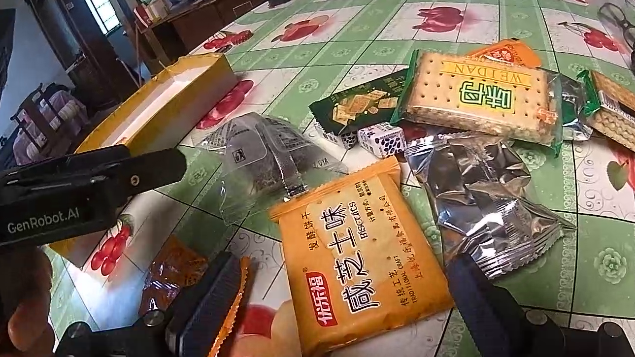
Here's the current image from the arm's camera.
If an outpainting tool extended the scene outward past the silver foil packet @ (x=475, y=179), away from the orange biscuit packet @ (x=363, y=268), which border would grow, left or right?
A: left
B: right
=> B
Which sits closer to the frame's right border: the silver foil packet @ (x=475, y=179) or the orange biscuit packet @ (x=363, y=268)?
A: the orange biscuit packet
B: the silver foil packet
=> B
